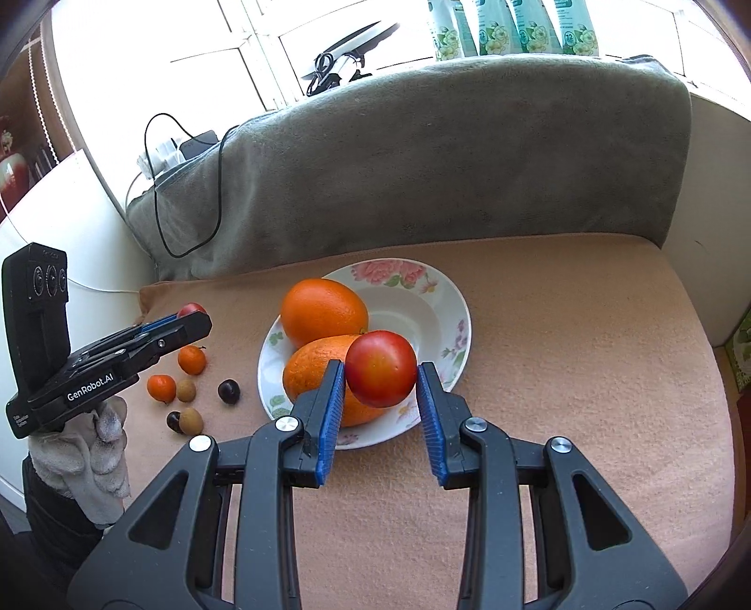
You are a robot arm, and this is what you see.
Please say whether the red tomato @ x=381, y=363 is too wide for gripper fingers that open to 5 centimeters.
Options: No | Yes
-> No
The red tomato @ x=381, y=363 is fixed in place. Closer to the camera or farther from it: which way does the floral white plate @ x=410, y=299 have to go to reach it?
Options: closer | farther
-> closer
